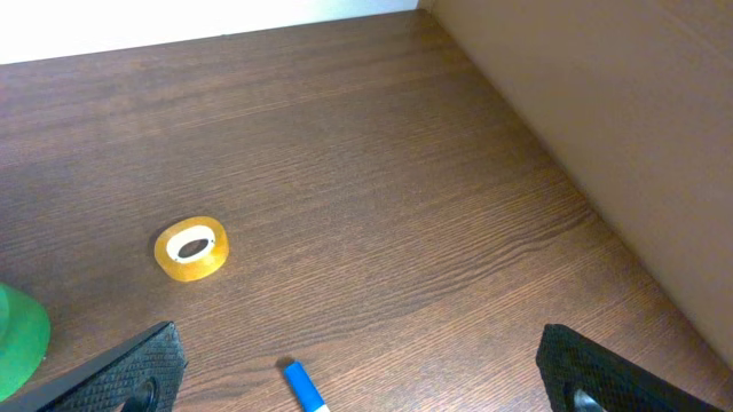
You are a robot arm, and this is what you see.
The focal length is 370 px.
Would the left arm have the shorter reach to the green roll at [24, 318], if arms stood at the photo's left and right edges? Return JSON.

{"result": "yes"}

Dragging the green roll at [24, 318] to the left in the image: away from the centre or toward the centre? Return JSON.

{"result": "away from the centre"}

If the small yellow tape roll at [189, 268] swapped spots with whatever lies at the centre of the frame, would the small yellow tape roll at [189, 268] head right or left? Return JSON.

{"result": "right"}

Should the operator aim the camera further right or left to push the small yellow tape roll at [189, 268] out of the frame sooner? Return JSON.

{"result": "right"}

